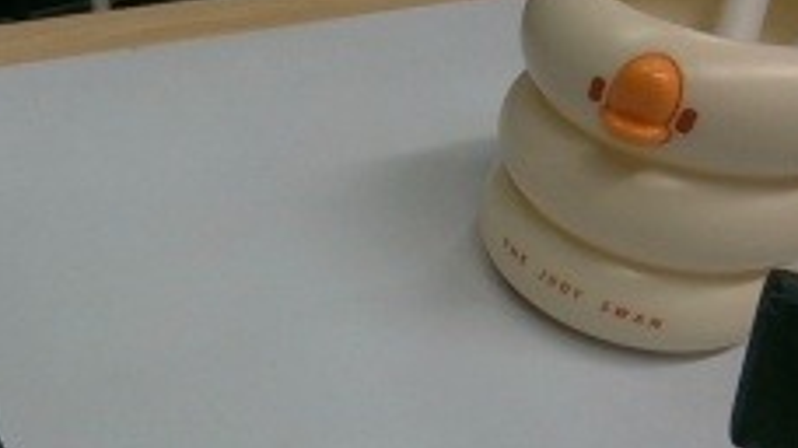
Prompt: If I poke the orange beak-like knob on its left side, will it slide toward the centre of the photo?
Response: no

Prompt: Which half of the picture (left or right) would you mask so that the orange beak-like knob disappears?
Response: right

